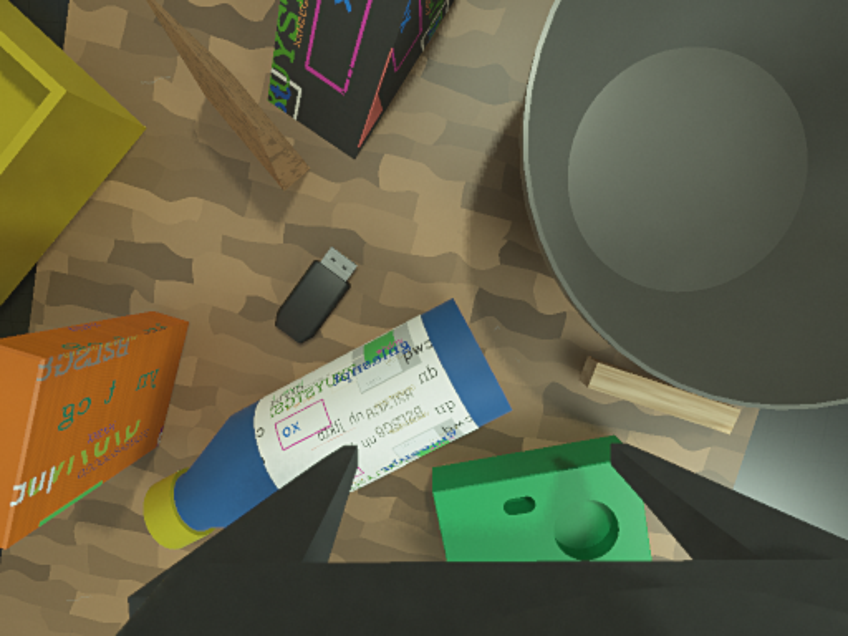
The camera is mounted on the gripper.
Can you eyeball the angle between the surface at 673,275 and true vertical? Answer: 90 degrees
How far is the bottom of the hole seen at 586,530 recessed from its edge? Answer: 0.3 inches
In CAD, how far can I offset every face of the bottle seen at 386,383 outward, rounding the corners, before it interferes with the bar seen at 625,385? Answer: 1.5 inches
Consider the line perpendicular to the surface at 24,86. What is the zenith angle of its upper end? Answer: 0 degrees
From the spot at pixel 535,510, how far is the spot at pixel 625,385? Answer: 2.6 inches
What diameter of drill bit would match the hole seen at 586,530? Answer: 1.1 inches
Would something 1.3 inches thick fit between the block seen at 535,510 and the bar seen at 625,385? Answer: no
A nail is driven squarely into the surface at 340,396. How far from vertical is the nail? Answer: 36 degrees
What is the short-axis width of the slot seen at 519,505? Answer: 0.3 inches
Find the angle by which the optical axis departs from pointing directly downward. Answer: 7 degrees
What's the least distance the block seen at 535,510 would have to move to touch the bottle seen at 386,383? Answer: 0.7 inches
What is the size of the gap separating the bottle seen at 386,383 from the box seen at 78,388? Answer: 0.5 inches
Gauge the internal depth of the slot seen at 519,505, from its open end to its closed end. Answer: 0.4 inches
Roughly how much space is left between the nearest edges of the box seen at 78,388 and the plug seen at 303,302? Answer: 1.6 inches
